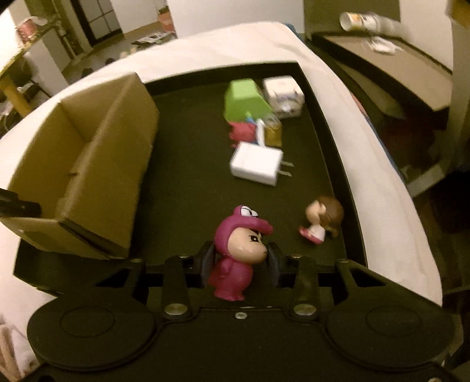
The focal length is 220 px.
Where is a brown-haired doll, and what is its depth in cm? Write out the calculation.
Location: (321, 219)
Endpoints: (314, 243), (330, 196)
Size in pixels = √((330 - 314)² + (243 - 196)²) = 50 px
Real size ≈ 4.1 cm
Depth = focal length × real size / size in pixels = 220 × 4.1 / 50 = 18.0 cm
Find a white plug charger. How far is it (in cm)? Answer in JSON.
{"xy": [255, 165], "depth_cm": 21.1}
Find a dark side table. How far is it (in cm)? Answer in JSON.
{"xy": [396, 68], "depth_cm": 34.8}
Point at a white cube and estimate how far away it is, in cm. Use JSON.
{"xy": [283, 94], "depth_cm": 22.9}
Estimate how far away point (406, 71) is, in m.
0.339
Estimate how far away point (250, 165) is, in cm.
21.1
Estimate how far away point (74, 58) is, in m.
1.732
